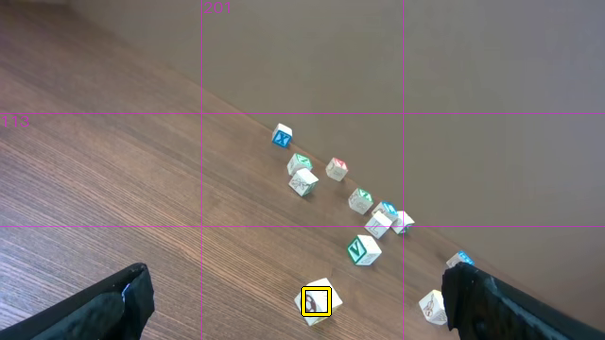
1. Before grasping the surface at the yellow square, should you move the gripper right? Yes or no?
yes
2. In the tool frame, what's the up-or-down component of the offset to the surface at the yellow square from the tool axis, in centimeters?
down: 16.9 cm
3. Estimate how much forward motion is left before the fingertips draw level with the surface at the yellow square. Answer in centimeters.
13.7 cm
